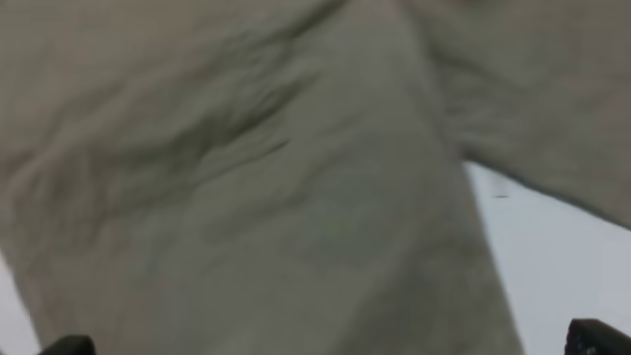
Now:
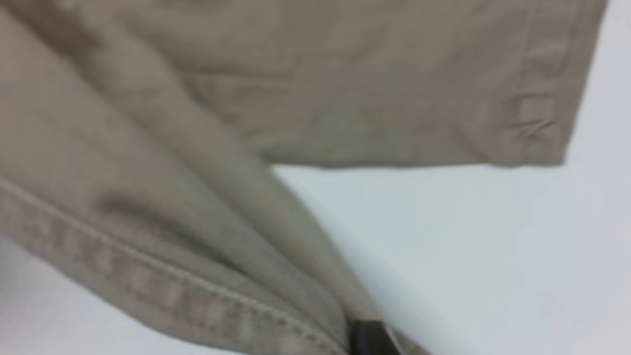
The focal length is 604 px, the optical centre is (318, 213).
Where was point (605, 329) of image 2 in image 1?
out of view
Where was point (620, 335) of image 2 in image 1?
out of view
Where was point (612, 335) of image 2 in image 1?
out of view
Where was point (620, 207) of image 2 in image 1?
out of view
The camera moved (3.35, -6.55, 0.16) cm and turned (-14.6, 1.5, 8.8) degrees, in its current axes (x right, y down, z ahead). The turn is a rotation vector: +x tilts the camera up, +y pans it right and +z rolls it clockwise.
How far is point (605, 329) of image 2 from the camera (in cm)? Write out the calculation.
In image 1: out of view, so can't triangulate
Estimated depth ≈ 35.7 cm
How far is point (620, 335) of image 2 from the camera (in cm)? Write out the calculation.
In image 1: out of view, so can't triangulate
Estimated depth ≈ 35.9 cm
